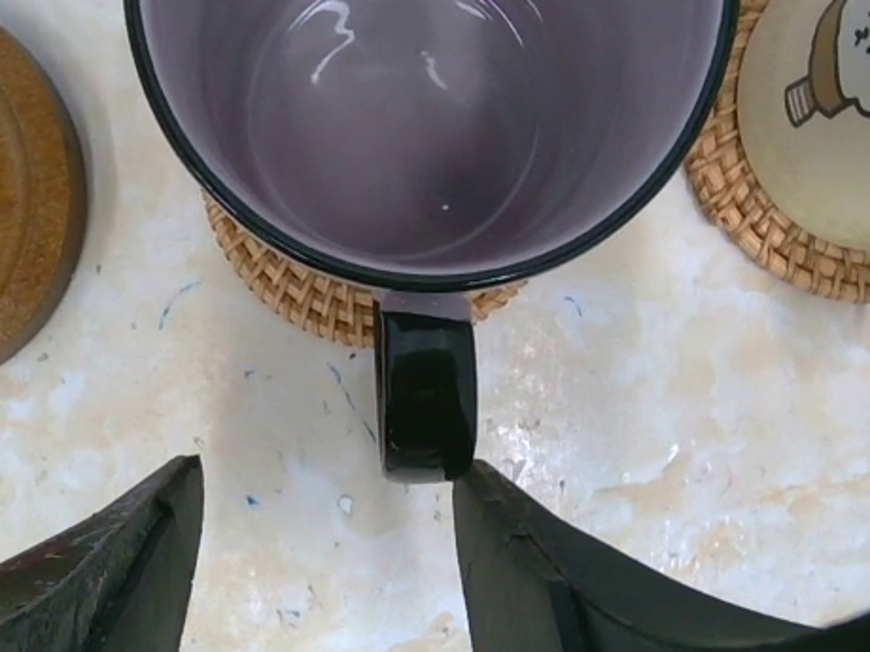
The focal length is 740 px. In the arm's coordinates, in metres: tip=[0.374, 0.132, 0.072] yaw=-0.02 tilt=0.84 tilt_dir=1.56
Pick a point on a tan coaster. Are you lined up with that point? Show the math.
Tan coaster: pixel (836, 273)
Spot straight below the gripper: (334, 442)
Gap right in the picture ≈ 0.134 m
Gap up in the picture ≈ 0.047 m
Picture right, in the arm's axes = (cos(yaw), sin(yaw)) = (cos(-0.02), sin(-0.02)) = (1.000, -0.020)
Picture up, in the arm's axes = (-sin(yaw), cos(yaw)) = (0.020, 1.000)
Move = gap right × picture right + gap up × picture up = 0.134 × (1.000, -0.020) + 0.047 × (0.020, 1.000) = (0.135, 0.044) m
New position = tip + move = (0.374, 0.132) + (0.135, 0.044) = (0.509, 0.176) m
Distance to move = √(0.135² + 0.044²) = 0.142 m
Lined up (within 0.02 m)? 0.142 ≥ 0.02, so no
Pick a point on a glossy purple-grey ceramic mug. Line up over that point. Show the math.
Glossy purple-grey ceramic mug: pixel (430, 102)
Spot straight below the gripper: (334, 442)
Gap right in the picture ≈ 0.024 m
Gap up in the picture ≈ 0.088 m
Picture right, in the arm's axes = (cos(yaw), sin(yaw)) = (cos(-0.02), sin(-0.02)) = (1.000, -0.020)
Picture up, in the arm's axes = (-sin(yaw), cos(yaw)) = (0.020, 1.000)
Move = gap right × picture right + gap up × picture up = 0.024 × (1.000, -0.020) + 0.088 × (0.020, 1.000) = (0.026, 0.088) m
New position = tip + move = (0.374, 0.132) + (0.026, 0.088) = (0.400, 0.220) m
Distance to move = √(0.026² + 0.088²) = 0.092 m
Lined up before the move (within 0.02 m)? 0.092 ≥ 0.02, so no
